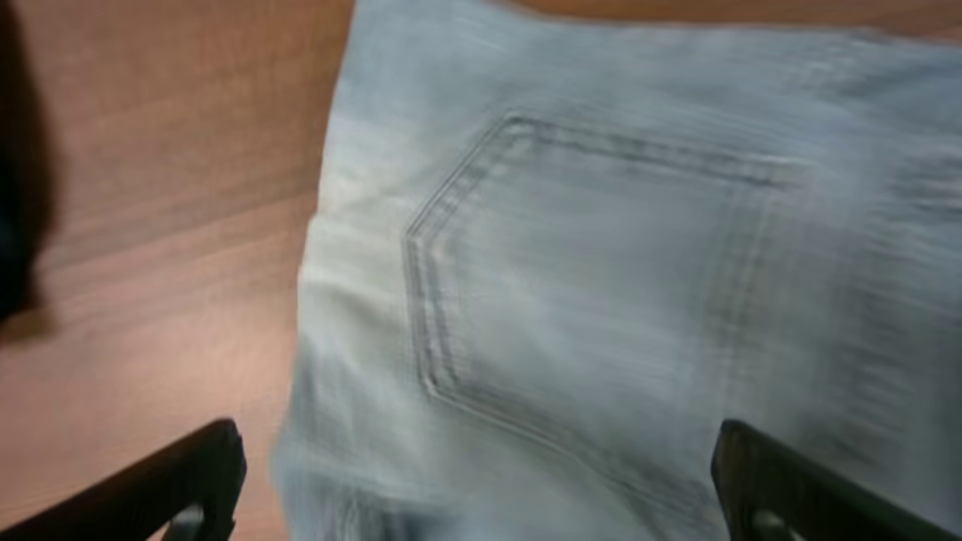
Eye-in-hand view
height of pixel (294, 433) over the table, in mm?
about 0 millimetres

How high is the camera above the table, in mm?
about 195 millimetres

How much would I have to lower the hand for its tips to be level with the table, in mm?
about 97 millimetres

